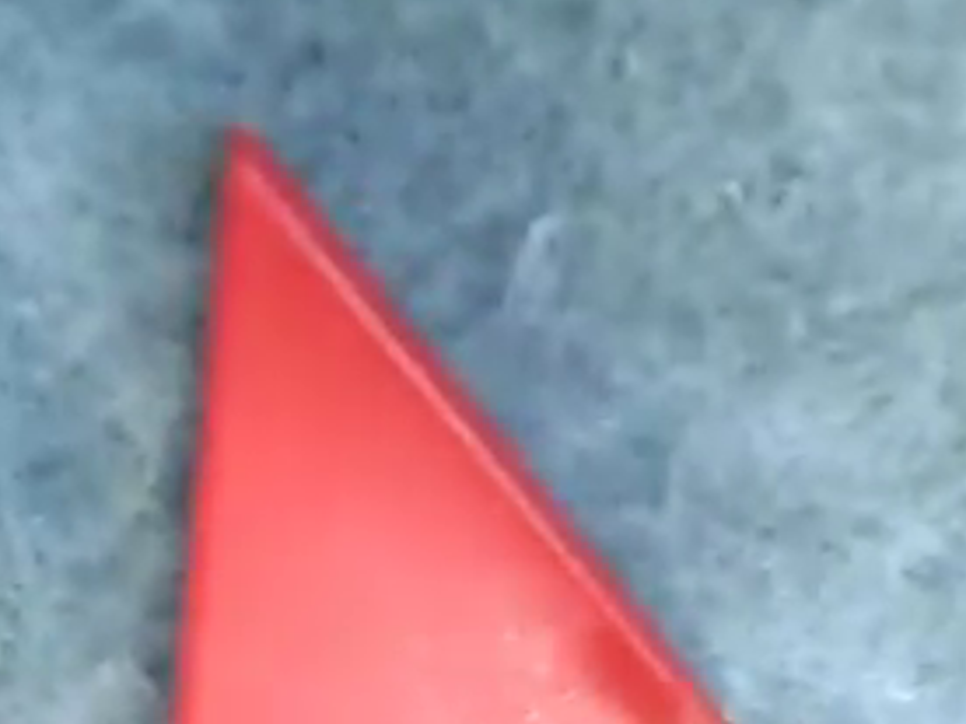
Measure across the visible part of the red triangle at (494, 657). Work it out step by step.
Actual size ≈ 4.2 cm
Opposite edges: (184, 629), (682, 674)
Apparent size = √((682 − 184)² + (674 − 629)²) = 500 px
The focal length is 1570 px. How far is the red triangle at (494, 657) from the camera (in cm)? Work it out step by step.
Distance from the camera = focal length × actual size / apparent size = 1570 × 4.2 / 500 = 13.2 cm
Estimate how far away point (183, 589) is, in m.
0.138
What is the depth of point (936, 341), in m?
0.126
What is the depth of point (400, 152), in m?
0.121
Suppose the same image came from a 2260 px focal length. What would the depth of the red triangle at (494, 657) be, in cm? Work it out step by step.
Distance from the camera = focal length × actual size / apparent size = 2260 × 4.2 / 500 = 19.0 cm
